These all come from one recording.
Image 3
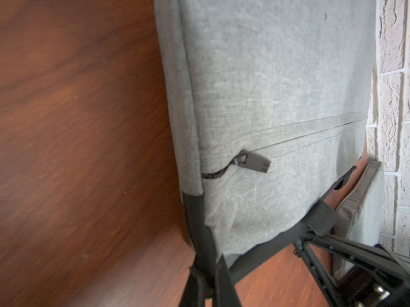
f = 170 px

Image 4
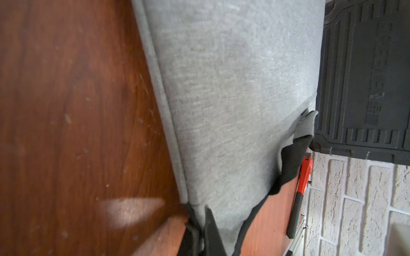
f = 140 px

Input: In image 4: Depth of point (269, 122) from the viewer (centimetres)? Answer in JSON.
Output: {"value_cm": 13.3}
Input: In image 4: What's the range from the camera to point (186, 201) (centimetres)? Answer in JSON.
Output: {"value_cm": 8.7}
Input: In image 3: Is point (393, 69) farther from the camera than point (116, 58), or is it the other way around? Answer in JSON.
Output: {"value": "point (393, 69)"}
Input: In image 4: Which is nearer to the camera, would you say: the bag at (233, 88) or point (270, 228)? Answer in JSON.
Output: {"value": "bag at (233, 88)"}
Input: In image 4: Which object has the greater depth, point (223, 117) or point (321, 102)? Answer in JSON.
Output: {"value": "point (321, 102)"}
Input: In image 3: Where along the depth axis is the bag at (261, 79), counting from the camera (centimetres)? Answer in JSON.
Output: {"value_cm": 8.7}
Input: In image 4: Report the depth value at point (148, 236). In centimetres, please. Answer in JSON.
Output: {"value_cm": 8.7}
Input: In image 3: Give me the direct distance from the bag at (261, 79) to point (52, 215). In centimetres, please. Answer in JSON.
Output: {"value_cm": 11.1}
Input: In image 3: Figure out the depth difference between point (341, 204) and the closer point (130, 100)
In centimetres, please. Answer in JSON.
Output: {"value_cm": 23.5}
